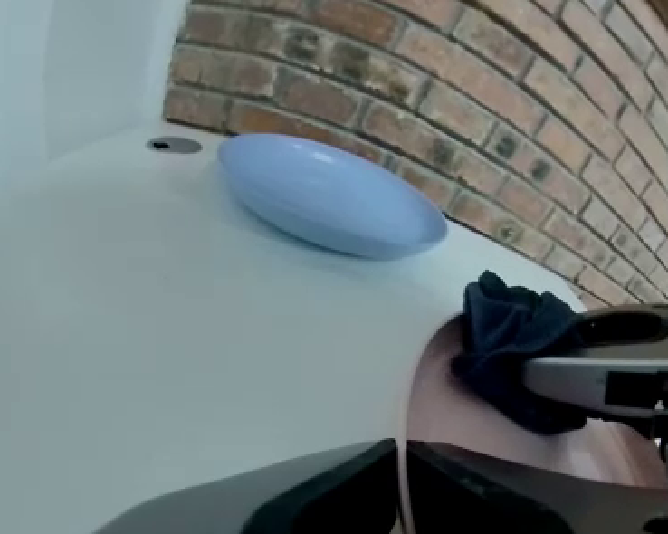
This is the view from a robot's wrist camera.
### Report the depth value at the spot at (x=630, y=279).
Approx. 44.8 centimeters

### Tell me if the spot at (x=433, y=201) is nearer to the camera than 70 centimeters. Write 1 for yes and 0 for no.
1

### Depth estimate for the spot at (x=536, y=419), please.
Approx. 12.0 centimeters

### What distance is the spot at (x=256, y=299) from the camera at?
Approx. 16.5 centimeters

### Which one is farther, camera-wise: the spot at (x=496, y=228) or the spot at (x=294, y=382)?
The spot at (x=496, y=228)

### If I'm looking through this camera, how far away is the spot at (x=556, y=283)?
Approx. 42.5 centimeters

